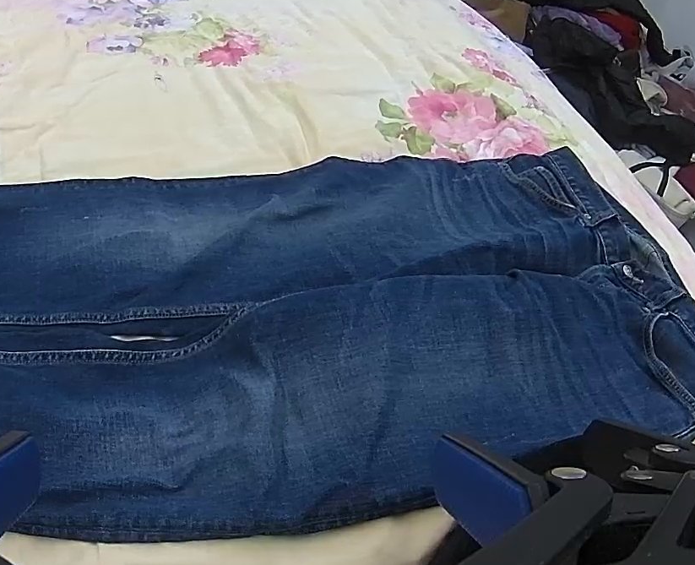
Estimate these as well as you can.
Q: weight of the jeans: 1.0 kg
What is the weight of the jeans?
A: 1.0 kg
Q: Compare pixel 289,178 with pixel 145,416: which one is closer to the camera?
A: Pixel 145,416.
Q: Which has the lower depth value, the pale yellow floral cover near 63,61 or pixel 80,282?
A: Pixel 80,282.
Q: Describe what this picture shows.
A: A pair of dark blue jeans lies spread out on a bed with a pale yellow floral cover, with gripper fingers at the bottom and a pile of clothes and other items in the top right corner.
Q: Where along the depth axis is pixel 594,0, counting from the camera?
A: 261.8 centimetres.
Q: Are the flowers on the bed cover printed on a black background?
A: No, the background is pale yellow.
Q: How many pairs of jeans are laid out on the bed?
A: There is one pair of jeans on the bed.
